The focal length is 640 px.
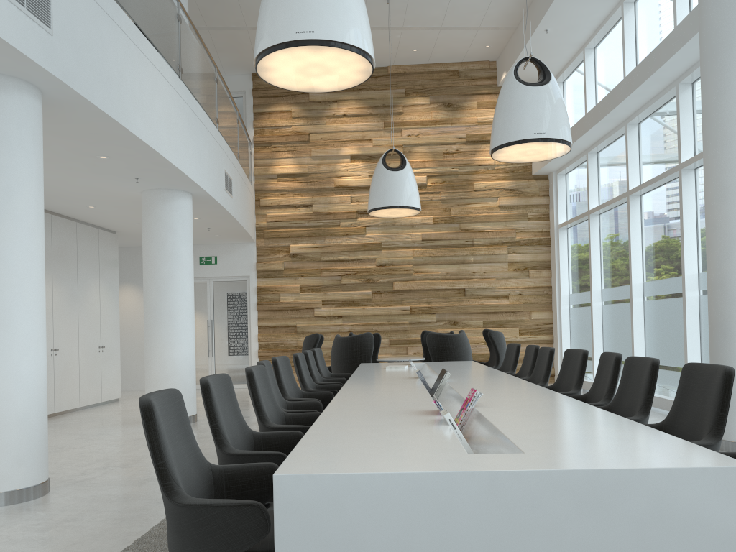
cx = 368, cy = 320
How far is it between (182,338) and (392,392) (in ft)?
15.4

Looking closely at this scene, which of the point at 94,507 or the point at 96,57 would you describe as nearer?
the point at 94,507

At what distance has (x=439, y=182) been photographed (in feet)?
43.6

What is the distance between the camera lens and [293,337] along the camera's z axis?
13.4m

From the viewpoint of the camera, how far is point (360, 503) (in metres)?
2.01

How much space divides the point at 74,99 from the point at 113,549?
3561 mm

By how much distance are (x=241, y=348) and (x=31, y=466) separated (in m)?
8.97

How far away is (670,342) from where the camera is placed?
8.80 meters

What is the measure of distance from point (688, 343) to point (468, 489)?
7097 millimetres

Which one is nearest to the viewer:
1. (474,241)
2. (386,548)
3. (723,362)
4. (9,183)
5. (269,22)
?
(386,548)

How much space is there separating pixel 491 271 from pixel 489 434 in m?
10.6

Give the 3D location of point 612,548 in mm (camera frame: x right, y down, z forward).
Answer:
(759, 711, 1984)

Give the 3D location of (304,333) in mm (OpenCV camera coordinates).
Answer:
(-1338, 273, 13408)

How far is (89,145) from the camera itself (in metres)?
6.37

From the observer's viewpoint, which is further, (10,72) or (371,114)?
(371,114)

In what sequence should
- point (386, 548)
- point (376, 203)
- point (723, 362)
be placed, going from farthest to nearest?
point (376, 203) > point (723, 362) > point (386, 548)

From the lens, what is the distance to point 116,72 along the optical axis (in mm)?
5676

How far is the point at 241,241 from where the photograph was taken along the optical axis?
13290 millimetres

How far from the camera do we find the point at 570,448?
232cm

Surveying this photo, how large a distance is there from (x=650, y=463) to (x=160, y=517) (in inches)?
126

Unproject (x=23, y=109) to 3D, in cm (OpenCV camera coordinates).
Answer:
(-255, -156, 471)

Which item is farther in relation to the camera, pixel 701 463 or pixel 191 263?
pixel 191 263

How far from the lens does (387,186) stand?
1007 cm
